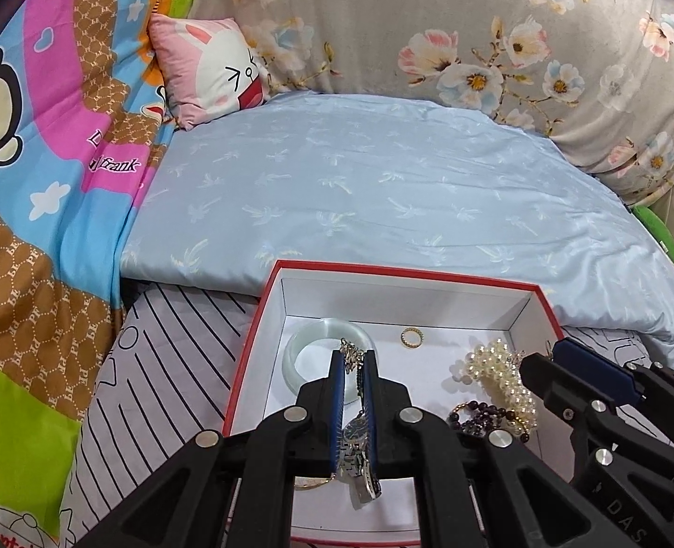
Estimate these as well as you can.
Of the point at x=131, y=124 and the point at x=297, y=461, the more remote from the camera is the point at x=131, y=124.
Out of the point at x=384, y=310 and the point at x=209, y=158, closest to the camera is the point at x=384, y=310.
The range from the camera to the point at x=317, y=320 is 9 inches.
Of the point at x=225, y=245 and the point at x=178, y=337, the more remote from the camera is the point at x=225, y=245.
The real-world distance between the point at x=178, y=337 and the point at x=384, y=310 is approximately 7 inches.
